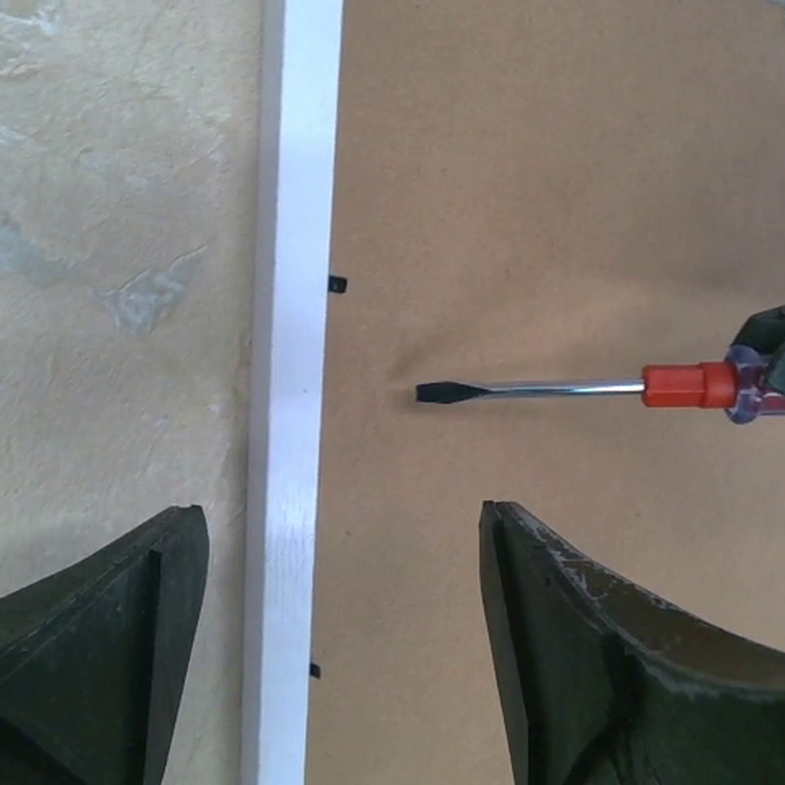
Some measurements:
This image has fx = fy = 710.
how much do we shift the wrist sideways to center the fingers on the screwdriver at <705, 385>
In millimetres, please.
right 90 millimetres
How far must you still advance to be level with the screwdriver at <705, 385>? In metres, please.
0.04 metres
